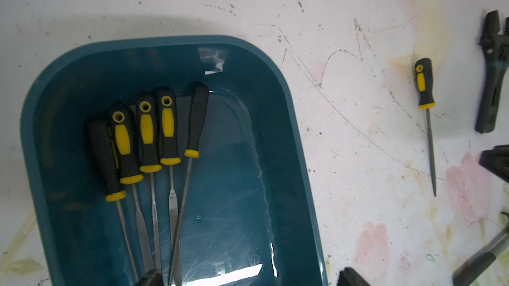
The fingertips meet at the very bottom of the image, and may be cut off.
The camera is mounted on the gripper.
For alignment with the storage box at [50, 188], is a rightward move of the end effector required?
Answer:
no
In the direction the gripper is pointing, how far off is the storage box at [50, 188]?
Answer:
42 millimetres forward.
